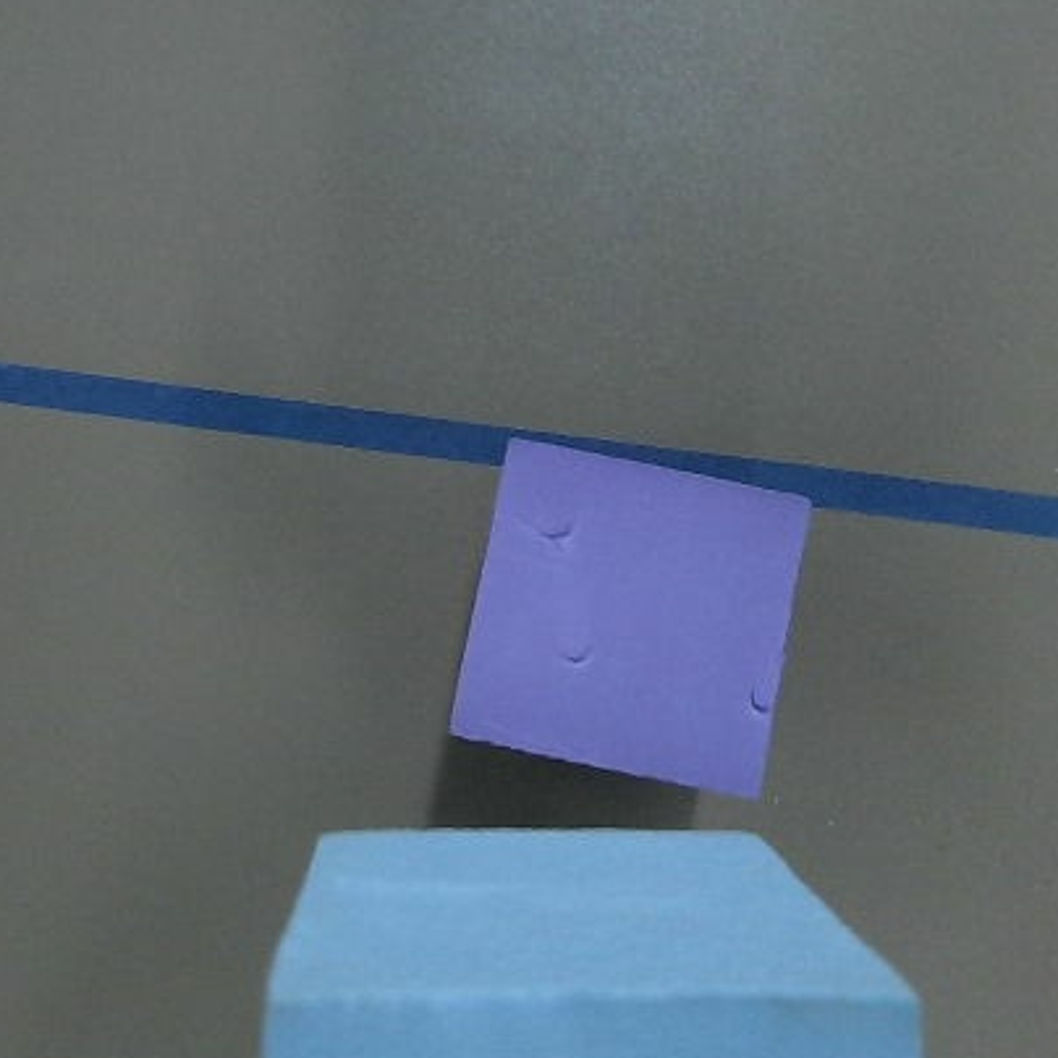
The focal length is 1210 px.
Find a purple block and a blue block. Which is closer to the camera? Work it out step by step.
Purple block: at (637, 593), depth ≈ 23.6 cm
Blue block: at (462, 972), depth ≈ 10.5 cm
Depths: 10.5 < 23.6
Closer to the camera: blue block
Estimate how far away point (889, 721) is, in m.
0.29
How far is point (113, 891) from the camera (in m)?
0.29
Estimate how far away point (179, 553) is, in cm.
30.0
